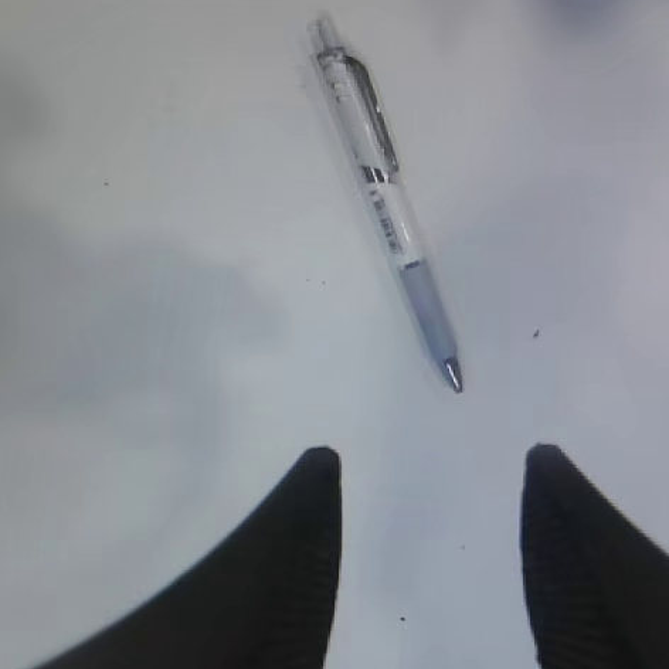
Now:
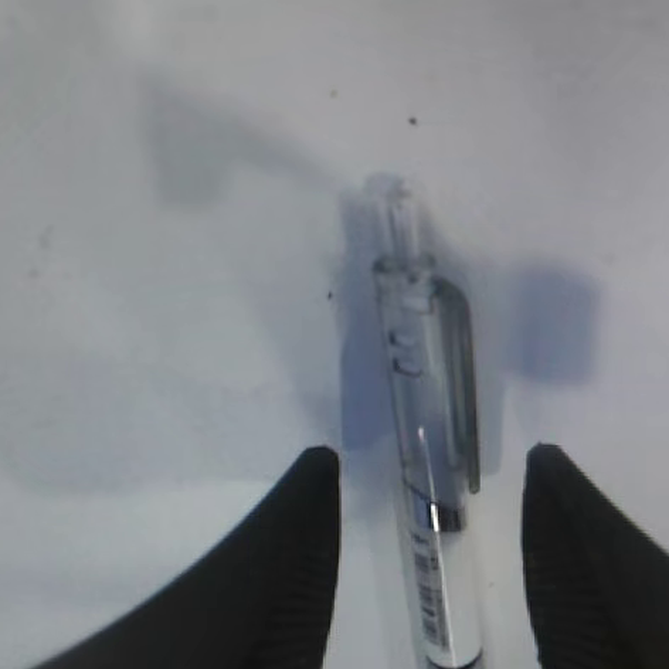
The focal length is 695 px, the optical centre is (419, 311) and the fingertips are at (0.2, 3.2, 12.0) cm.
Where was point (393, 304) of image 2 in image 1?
[329, 69]
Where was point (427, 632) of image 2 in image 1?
[392, 248]
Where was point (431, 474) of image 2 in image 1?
[366, 152]
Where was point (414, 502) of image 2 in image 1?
[365, 173]
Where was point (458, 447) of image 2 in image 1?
[380, 143]
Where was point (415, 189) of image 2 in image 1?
[328, 19]
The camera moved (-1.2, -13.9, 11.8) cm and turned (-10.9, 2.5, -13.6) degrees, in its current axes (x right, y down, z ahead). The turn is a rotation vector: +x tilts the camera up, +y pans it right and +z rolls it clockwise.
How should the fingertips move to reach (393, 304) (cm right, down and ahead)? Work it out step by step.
Same point in image 1: (329, 69)
Lens distortion: small
Without the rotation = (329, 69) rotated by (10.9, -2.5, 13.6) degrees = (370, -113)
Shift in y = -113 - 304 = -417 px
Pixels from centre = -113 - 311 = -424 px
Depth = (focal length * move down - pixels from centre * move ahead) / shift = (695 * (-13.9) - (-424) * 11.8) / (-417) = (-9660.5 - (-5003.2)) / (-417) = -4657.3 / (-417) = 11.2 cm
Right of the camera = (x - centre x) * depth / focal length = (393 - 419) * 11.2 / 695 = -0.4 cm
Down from the camera = (y - centre y) * depth / focal length = (304 - 311) * 11.2 / 695 = -0.1 cm
From the fingertips = (right, down, depth) - fingertips = (-0.4, -0.1, 11.2) - (0.2, 3.2, 12.0) = (-0.6, -3.3, -0.8) cm
Between the fingers? no
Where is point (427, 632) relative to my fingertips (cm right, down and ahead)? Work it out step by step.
Same point in image 1: (392, 248)
Lens distortion: small
Without the rotation = (392, 248) rotated by (10.9, -2.5, 13.6) degrees = (392, 103)
Shift in y = 103 - 632 = -529 px
Pixels from centre = 103 - 311 = -208 px
Depth = (focal length * move down - pixels from centre * move ahead) / shift = (695 * (-13.9) - (-208) * 11.8) / (-529) = (-9660.5 - (-2454.4)) / (-529) = -7206.1 / (-529) = 13.6 cm
Right of the camera = (x - centre x) * depth / focal length = (427 - 419) * 13.6 / 695 = 0.2 cm
Down from the camera = (y - centre y) * depth / focal length = (632 - 311) * 13.6 / 695 = 6.3 cm
From the fingertips = (right, down, depth) - fingertips = (0.2, 6.3, 13.6) - (0.2, 3.2, 12.0) = (0.0, 3.1, 1.6) cm
Between the fingers? no
